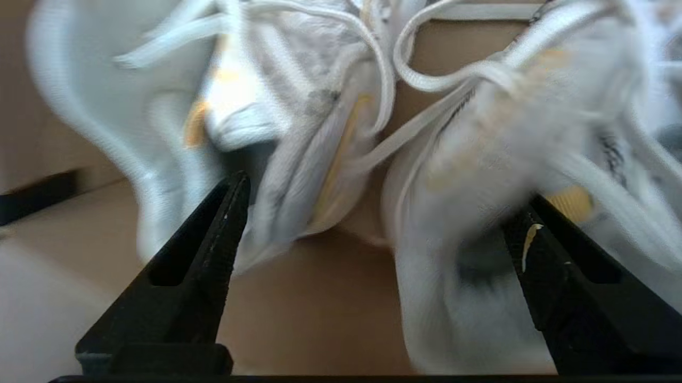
<question>Work out how far the surface at <72, 182> is from the camera's viewpoint. Tell me briefly.</question>
<answer>Depth: 289 millimeters.</answer>
